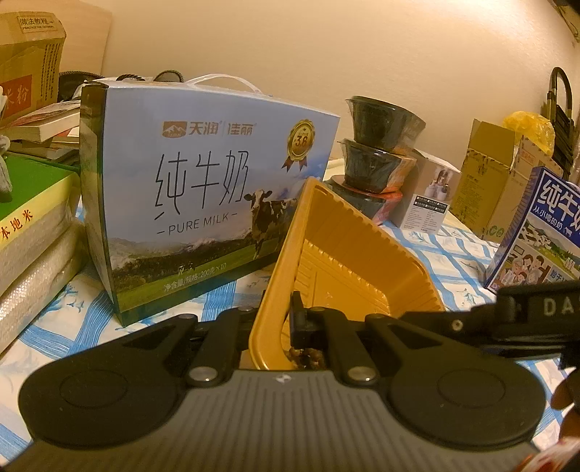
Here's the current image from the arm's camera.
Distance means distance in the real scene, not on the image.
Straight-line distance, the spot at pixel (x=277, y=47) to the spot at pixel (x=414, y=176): seventy-seven centimetres.
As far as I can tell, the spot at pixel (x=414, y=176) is fifty-six centimetres from the camera.
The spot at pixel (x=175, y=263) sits twenty-three centimetres from the camera.
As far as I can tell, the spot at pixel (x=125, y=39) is eighty-one centimetres from the camera.
